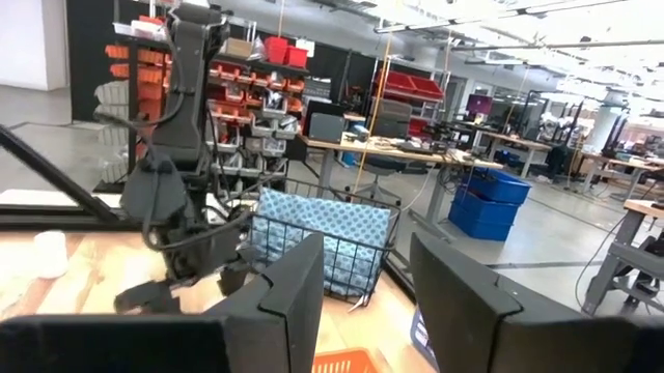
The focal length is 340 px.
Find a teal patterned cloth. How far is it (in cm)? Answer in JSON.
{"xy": [356, 223], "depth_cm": 64.6}
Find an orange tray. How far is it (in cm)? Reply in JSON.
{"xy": [351, 356], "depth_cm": 37.2}
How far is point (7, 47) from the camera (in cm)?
430.0
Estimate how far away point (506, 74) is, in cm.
531.2
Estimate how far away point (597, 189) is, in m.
5.20
